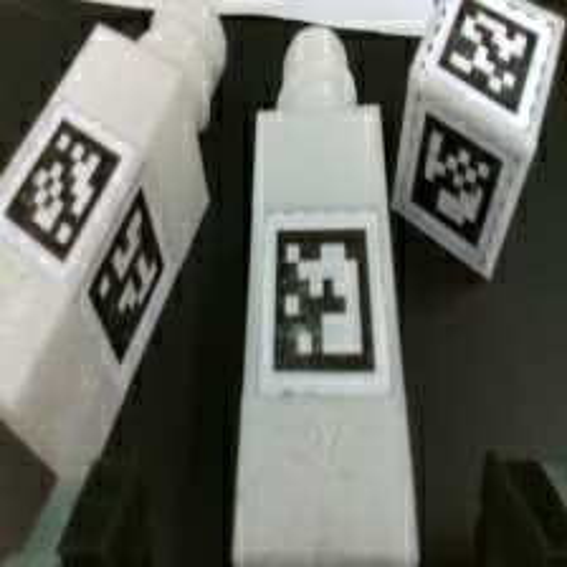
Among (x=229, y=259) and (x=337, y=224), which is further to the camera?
(x=229, y=259)

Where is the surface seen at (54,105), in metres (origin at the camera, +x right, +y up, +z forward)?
(-0.062, 0.026, 0.106)

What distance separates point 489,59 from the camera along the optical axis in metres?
0.103

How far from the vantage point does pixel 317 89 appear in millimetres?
108

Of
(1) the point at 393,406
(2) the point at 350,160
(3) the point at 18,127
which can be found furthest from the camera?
(3) the point at 18,127

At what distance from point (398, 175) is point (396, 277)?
0.017 meters

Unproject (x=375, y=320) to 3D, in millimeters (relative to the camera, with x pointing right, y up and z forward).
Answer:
(18, -5, 79)

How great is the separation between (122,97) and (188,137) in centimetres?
1.8

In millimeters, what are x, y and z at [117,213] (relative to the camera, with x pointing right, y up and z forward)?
(-40, 9, 95)

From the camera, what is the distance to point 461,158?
0.105 metres

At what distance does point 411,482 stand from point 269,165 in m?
0.050

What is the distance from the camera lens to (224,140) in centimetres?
14.0

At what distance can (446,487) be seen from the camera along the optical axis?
98 millimetres

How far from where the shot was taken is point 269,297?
0.083 meters

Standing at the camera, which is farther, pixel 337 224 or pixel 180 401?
pixel 180 401

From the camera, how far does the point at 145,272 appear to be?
10.8 centimetres

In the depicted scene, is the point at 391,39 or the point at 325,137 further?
the point at 391,39

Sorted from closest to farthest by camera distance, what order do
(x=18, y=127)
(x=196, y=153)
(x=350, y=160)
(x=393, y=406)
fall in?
(x=393, y=406) → (x=350, y=160) → (x=196, y=153) → (x=18, y=127)

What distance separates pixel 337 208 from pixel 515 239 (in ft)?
0.212

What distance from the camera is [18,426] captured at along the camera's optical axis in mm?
82

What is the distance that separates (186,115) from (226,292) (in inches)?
1.21

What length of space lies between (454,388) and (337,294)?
4.4cm

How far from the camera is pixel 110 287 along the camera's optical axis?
0.318ft
